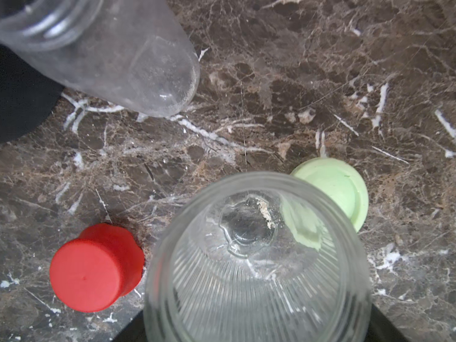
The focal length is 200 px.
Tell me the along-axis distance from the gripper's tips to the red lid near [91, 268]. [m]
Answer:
0.063 meters
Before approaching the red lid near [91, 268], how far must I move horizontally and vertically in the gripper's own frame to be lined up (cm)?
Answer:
Left by 14.7 centimeters, down by 5.5 centimeters
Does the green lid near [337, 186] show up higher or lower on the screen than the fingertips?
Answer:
Higher
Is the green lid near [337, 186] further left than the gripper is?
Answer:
No
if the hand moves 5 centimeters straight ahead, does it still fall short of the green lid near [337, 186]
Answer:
Yes
